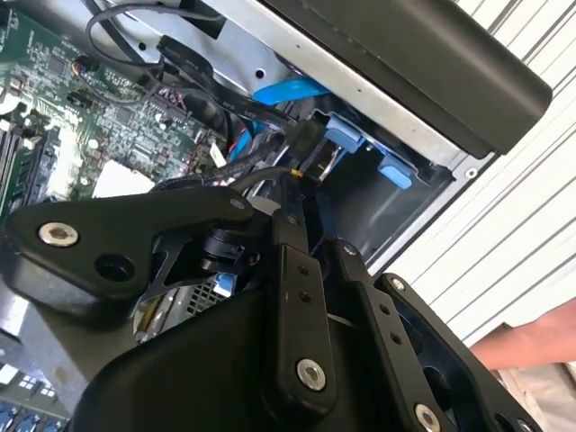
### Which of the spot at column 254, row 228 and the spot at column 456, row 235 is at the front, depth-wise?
spot at column 254, row 228

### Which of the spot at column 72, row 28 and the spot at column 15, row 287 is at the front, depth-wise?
spot at column 15, row 287

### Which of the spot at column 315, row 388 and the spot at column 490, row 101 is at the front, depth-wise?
spot at column 315, row 388

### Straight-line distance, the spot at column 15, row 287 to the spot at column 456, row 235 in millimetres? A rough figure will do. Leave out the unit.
368

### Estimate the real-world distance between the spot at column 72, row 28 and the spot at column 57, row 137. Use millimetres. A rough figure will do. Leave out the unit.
92

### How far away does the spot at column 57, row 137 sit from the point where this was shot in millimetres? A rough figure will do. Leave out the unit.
313

